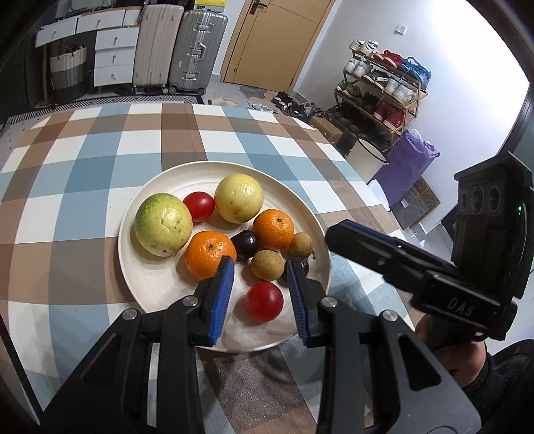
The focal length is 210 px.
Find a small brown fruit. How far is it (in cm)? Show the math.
Position in the image: (301, 247)
Opposite edges: (300, 232), (300, 257)
Size in pixels = 257 - 232 = 25 px
Actual size ≈ 2.5 cm
Depth = focal length × actual size / size in pixels = 210 × 2.5 / 25 = 21.0 cm
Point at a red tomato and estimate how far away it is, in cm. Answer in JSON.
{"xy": [264, 299], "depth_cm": 14.0}
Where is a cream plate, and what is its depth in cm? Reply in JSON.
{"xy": [156, 280], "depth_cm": 14.5}
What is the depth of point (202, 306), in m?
0.08
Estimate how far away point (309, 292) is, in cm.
8.8
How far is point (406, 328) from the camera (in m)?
0.05
